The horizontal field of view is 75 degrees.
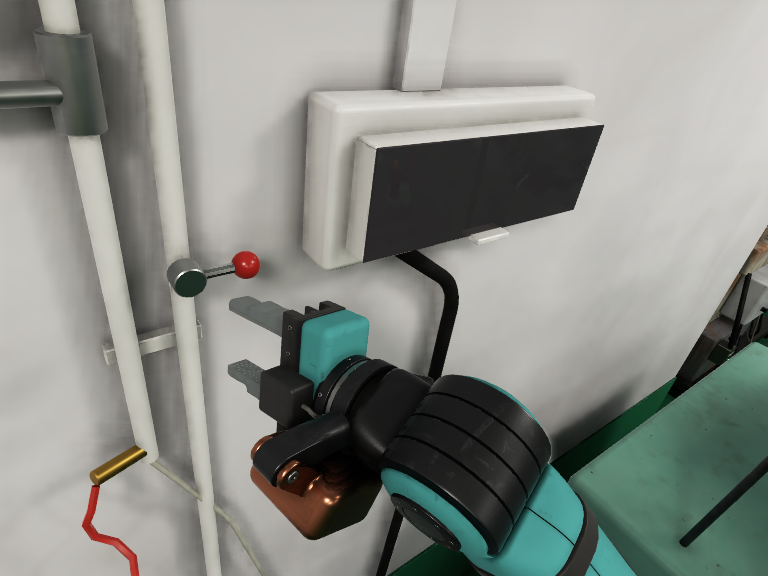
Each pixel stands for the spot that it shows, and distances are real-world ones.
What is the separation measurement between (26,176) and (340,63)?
0.306 m

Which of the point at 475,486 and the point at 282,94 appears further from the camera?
the point at 282,94

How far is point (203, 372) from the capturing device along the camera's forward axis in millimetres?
625

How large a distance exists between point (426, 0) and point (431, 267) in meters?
0.339

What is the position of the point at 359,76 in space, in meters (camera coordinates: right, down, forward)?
(-0.027, -0.229, 0.540)

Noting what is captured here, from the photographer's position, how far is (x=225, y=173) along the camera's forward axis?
507 mm

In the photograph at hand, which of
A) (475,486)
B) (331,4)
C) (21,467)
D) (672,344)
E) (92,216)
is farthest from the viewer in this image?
(672,344)

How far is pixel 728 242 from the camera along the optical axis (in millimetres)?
1698

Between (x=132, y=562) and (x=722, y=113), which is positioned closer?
(x=132, y=562)

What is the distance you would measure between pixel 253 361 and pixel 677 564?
2.855 feet

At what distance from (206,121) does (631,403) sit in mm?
2100

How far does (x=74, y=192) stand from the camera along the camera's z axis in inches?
17.10

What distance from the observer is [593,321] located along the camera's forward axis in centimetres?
133.1

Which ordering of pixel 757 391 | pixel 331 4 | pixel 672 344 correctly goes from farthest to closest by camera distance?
pixel 672 344, pixel 757 391, pixel 331 4

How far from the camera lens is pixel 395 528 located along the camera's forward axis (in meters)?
1.171

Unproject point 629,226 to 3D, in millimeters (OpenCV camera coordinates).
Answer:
(568, -142, 1154)

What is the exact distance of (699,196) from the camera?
1.318m

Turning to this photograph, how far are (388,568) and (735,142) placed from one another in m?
1.452

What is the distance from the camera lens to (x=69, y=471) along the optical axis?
1.911ft

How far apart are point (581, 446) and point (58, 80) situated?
6.556 feet

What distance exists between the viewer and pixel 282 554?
0.984 meters

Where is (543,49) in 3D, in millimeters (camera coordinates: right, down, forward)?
(220, -328, 686)

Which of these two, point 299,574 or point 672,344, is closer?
point 299,574
